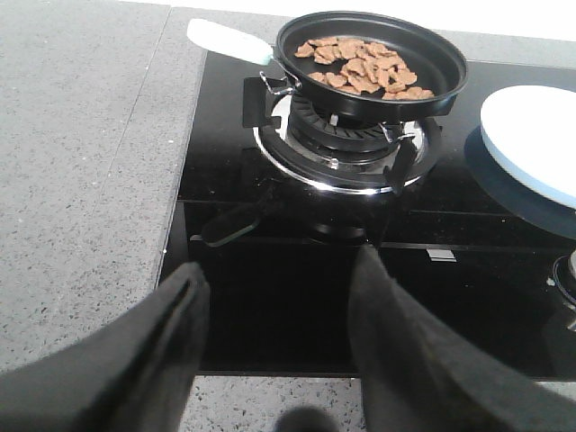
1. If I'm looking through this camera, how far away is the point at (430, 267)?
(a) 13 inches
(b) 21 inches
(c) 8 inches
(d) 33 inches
(a)
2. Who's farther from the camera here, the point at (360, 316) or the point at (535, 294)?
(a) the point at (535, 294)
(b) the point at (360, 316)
(a)
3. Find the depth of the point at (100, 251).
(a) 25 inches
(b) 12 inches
(b)
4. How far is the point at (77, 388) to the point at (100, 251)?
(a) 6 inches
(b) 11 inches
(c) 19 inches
(b)
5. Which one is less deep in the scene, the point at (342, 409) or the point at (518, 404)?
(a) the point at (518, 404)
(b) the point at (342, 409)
(a)
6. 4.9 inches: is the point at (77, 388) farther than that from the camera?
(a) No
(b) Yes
(a)
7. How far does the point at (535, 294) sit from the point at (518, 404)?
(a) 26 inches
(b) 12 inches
(b)
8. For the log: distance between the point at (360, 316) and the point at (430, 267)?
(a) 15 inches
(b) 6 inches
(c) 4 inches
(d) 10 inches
(d)
